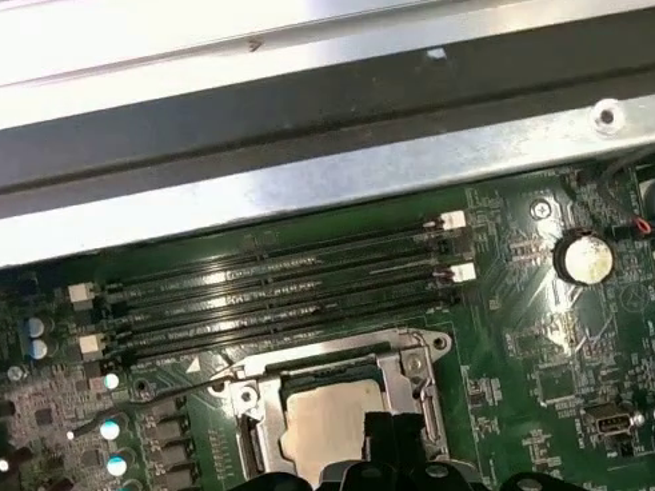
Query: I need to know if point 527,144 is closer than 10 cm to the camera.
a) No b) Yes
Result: b
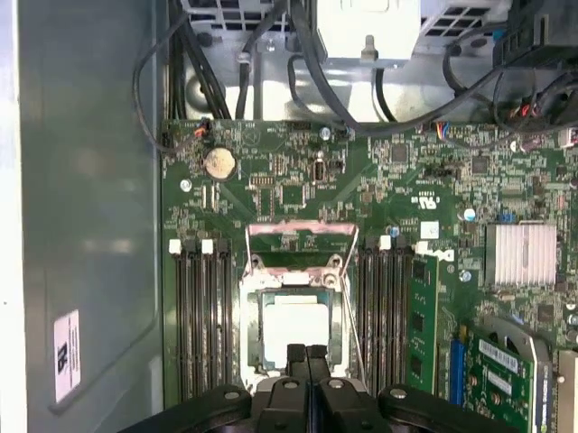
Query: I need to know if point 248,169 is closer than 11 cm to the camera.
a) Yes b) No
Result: b
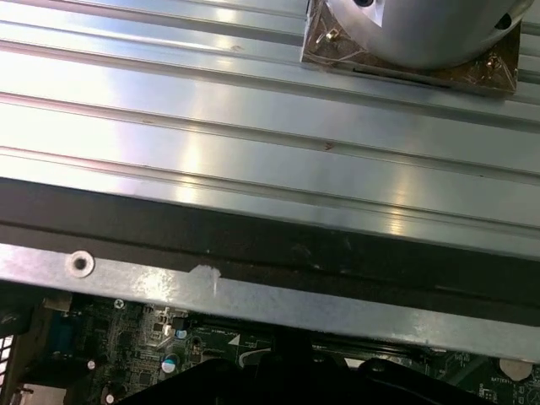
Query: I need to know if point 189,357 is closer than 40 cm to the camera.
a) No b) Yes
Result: b
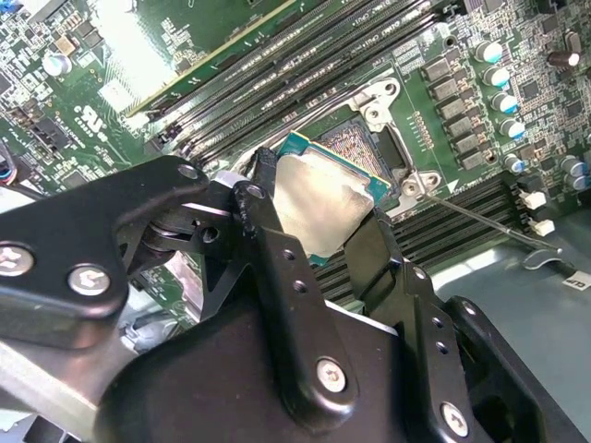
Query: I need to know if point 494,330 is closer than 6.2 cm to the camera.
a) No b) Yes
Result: a
